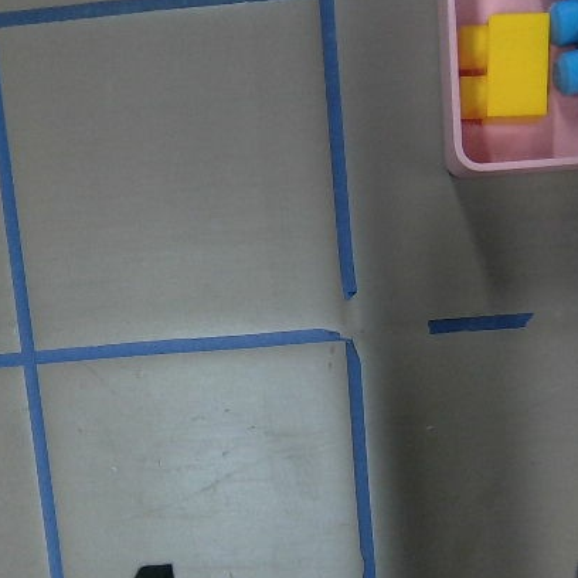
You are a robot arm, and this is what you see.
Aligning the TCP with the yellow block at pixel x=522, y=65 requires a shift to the right.
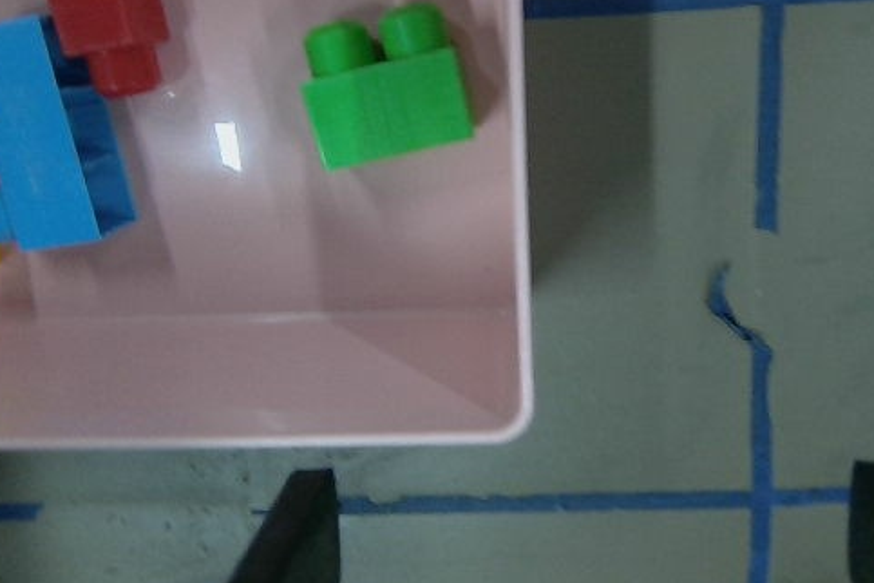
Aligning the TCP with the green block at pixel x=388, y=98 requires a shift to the left.
